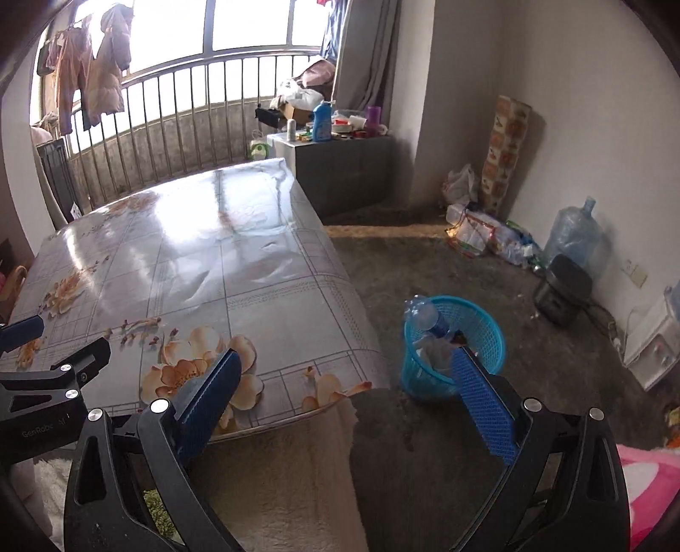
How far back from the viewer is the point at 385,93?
1.219 meters

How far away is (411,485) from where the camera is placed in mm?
459

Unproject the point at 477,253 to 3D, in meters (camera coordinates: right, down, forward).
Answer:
(0.622, -0.129, 1.150)

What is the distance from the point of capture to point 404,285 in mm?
964

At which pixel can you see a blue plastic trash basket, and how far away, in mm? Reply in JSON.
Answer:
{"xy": [480, 327], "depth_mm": 604}

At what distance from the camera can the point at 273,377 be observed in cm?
17.7

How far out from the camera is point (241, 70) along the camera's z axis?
1.534 m

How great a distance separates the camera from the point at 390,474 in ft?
1.578

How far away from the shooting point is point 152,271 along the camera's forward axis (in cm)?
25.4

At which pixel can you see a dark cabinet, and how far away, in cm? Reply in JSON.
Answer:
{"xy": [340, 169], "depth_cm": 117.2}

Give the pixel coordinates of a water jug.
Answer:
(573,237)

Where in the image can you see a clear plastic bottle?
[425,316]

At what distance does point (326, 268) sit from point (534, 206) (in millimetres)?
1527

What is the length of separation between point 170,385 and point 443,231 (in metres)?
1.350

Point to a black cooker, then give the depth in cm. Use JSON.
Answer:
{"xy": [560, 289], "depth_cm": 76.1}

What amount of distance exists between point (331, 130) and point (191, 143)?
1.550 meters

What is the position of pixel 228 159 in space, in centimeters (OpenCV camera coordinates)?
(-110.6, -111.6, 204.0)

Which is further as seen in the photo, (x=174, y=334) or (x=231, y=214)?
(x=231, y=214)

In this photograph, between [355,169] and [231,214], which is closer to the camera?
[231,214]

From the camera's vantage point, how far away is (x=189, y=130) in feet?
5.512

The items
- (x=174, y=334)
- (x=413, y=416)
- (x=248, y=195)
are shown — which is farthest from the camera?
(x=413, y=416)

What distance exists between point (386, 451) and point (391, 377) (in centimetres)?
21.1
